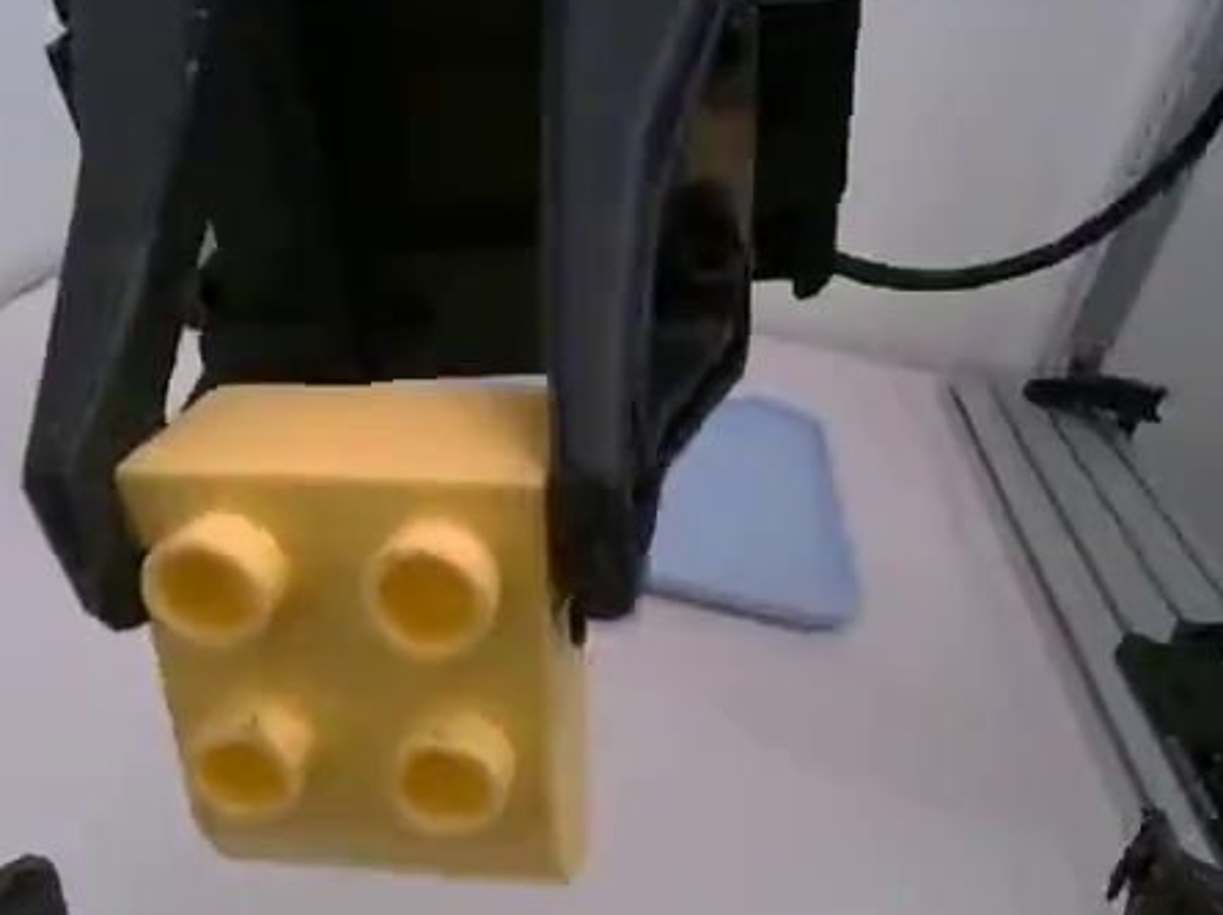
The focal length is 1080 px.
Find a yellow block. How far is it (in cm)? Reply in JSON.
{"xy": [369, 663], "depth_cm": 7.9}
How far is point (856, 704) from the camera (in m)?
0.53
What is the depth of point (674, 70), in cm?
9.1
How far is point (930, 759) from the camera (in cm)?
50.4
